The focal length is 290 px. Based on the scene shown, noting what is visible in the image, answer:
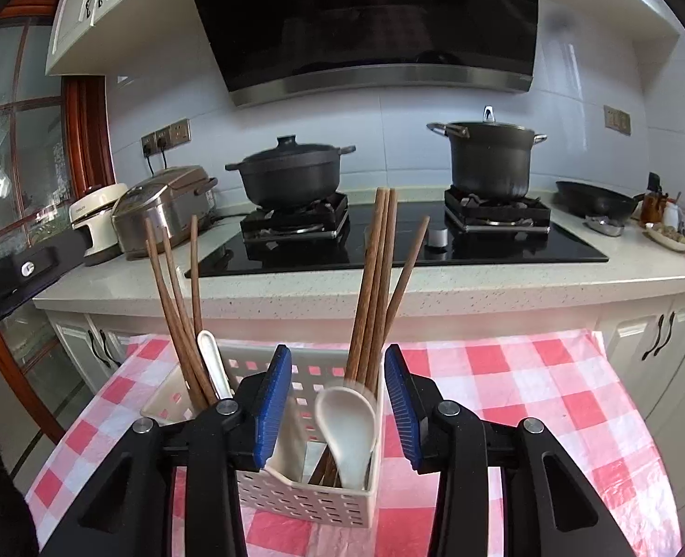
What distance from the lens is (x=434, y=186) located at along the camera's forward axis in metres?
0.861

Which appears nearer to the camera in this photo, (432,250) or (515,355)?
(515,355)

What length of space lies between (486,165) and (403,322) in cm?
37.0

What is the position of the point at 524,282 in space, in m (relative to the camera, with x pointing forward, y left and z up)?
(0.340, -0.250, -0.005)

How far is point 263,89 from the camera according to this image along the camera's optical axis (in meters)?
0.689

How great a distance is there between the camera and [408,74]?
637mm

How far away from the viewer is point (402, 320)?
389 mm

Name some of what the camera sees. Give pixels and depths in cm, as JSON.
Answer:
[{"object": "pink checked tabletop", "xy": [523, 396], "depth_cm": 28.1}, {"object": "white spoon", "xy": [347, 434], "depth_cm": 15.5}]

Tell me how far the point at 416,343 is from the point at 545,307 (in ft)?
0.667

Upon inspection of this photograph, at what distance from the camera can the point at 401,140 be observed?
811 millimetres

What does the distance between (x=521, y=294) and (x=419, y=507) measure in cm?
29.1

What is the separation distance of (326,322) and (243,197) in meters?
0.732

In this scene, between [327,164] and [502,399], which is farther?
[327,164]

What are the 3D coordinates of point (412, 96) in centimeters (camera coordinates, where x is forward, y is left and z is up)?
(74.1, -21.8, 56.0)

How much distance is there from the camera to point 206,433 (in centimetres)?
6.7

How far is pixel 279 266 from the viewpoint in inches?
18.39

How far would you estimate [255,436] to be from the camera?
0.233 ft

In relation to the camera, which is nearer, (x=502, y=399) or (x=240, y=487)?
(x=240, y=487)
